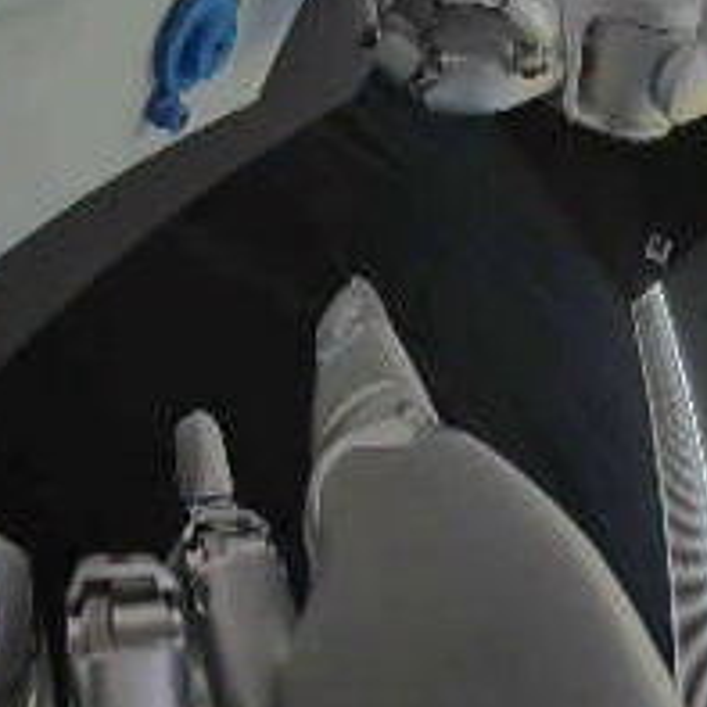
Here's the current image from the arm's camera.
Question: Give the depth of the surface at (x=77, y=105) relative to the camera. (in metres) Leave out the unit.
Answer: 0.209

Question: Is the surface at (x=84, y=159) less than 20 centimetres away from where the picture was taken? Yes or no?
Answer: No

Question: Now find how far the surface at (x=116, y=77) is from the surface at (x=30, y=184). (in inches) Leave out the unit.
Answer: 2.4

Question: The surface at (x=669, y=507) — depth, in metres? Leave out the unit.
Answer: 2.021

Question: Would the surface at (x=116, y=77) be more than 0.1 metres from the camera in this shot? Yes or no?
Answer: Yes

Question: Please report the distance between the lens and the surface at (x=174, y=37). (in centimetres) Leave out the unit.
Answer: 23.7

